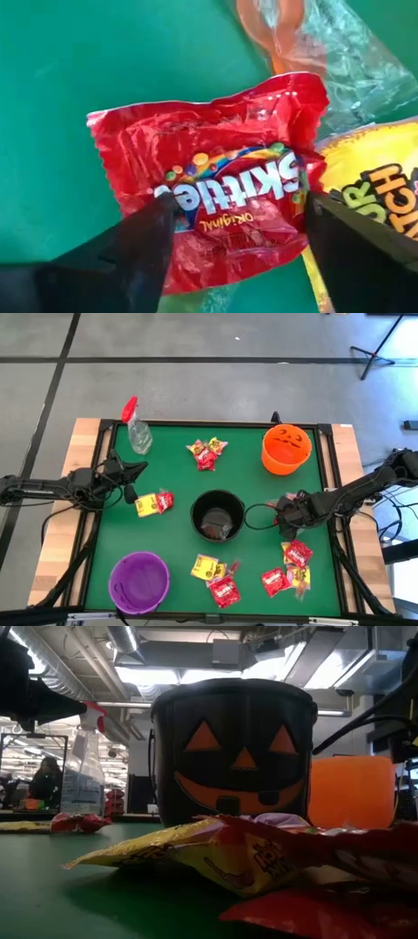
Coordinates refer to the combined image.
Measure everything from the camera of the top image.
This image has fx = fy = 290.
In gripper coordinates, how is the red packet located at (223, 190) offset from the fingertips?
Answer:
left by 0.007 m, up by 0.013 m, back by 0.013 m
